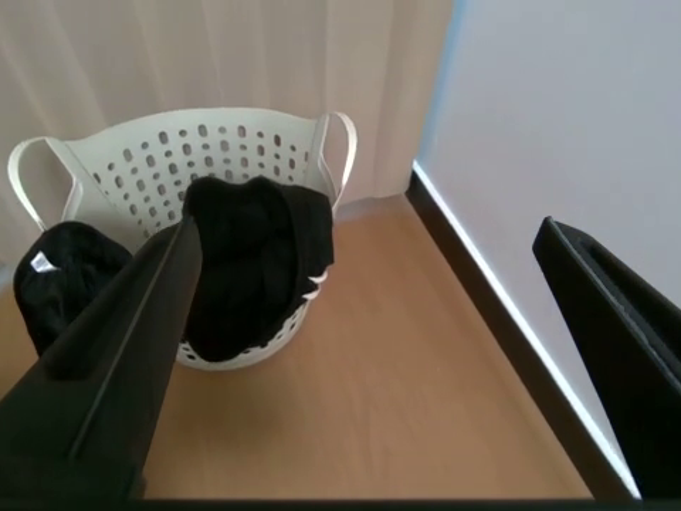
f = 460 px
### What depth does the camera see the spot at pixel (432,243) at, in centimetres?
Looks like 105.4cm.

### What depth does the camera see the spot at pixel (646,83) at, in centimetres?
Looks like 51.3cm.

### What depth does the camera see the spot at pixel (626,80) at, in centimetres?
Looks like 53.5cm.

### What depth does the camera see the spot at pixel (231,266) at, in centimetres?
Looks like 57.2cm.

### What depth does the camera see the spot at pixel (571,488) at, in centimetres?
Looks like 75.1cm.

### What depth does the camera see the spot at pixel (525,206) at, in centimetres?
Looks like 75.4cm.

